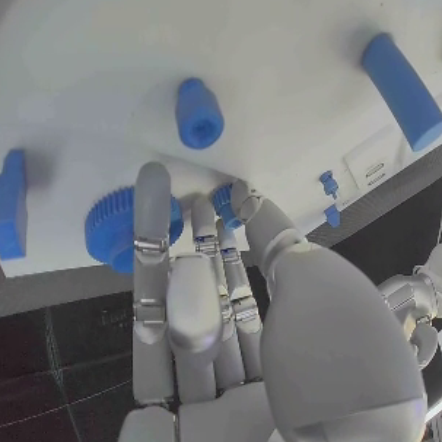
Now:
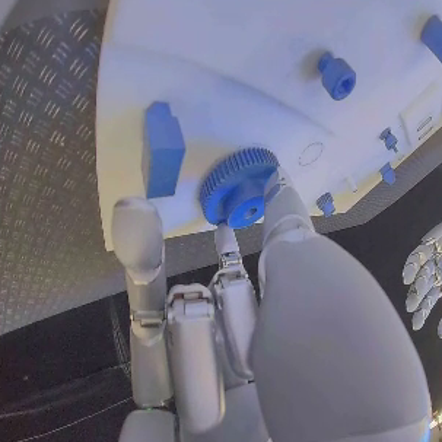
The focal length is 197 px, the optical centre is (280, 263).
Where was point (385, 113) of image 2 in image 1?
[322, 155]
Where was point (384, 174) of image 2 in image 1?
[329, 215]
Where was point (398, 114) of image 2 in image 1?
[342, 157]
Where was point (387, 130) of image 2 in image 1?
[327, 173]
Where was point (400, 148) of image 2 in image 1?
[342, 193]
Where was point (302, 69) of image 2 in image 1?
[165, 104]
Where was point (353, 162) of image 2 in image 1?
[285, 204]
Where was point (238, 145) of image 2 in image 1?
[118, 186]
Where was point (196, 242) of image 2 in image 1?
[102, 272]
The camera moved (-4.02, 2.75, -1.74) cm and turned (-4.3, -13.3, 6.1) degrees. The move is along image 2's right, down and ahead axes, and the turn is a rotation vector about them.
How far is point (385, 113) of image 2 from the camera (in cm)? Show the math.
Match in image 1: (322, 155)
Lens distortion: too large to triangulate
Depth ≈ 14.9 cm
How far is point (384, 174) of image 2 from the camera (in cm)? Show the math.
Match in image 1: (329, 215)
Lens distortion: too large to triangulate
Depth ≈ 27.3 cm
